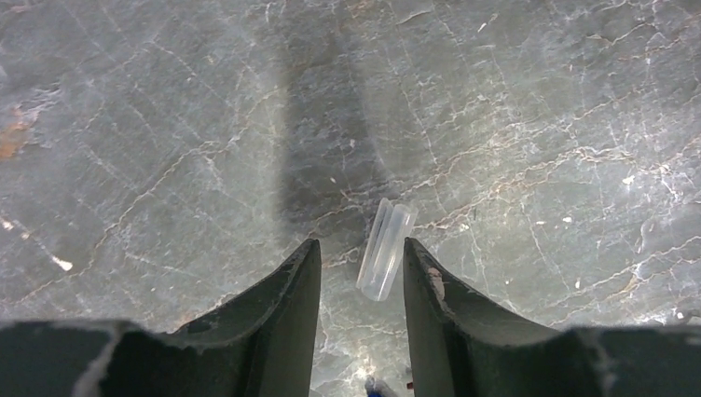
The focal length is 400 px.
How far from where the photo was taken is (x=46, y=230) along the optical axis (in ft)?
0.526

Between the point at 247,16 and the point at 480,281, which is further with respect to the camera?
the point at 480,281

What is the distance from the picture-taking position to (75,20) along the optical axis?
0.425 feet

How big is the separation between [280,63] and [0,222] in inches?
4.97

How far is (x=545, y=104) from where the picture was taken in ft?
0.450

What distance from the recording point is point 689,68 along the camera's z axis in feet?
0.430

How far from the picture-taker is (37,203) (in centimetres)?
15.6

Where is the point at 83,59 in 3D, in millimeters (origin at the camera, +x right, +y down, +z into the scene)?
(-87, -46, 134)

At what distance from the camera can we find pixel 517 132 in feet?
0.463

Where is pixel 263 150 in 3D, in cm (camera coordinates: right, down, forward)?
(-3.1, -1.7, 14.6)

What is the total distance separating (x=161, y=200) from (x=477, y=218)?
121 mm

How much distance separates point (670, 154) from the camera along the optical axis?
14.3 centimetres

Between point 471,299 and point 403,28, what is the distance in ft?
0.288

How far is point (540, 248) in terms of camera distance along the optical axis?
0.160 meters

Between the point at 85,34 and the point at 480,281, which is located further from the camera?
the point at 480,281

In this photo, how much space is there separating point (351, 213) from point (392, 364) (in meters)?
0.080

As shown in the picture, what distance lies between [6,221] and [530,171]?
20.1cm

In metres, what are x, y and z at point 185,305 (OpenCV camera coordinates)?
(-0.070, 0.045, 0.174)

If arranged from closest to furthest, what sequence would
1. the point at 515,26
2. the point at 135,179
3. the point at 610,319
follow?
the point at 515,26
the point at 135,179
the point at 610,319

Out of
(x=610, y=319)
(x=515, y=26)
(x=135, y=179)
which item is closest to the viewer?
(x=515, y=26)

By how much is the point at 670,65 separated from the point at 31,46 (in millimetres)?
212

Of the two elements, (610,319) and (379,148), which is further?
(610,319)

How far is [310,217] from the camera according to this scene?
156mm
